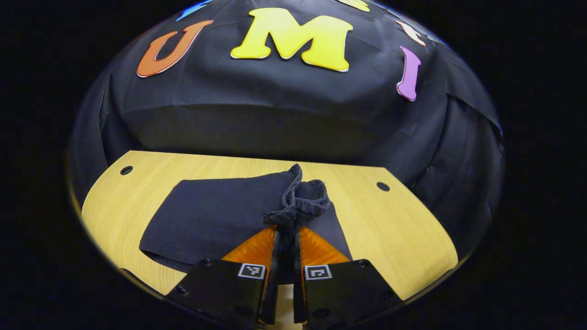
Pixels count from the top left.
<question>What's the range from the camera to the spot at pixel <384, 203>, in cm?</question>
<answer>35.1 cm</answer>
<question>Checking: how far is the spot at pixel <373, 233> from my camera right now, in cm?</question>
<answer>24.8 cm</answer>
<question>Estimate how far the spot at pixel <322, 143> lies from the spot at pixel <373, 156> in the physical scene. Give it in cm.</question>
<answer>26.2 cm</answer>
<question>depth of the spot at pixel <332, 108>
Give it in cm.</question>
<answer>40.0 cm</answer>
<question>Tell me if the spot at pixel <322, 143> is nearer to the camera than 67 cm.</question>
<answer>Yes</answer>
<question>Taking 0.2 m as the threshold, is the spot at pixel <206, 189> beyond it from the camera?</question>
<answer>Yes</answer>
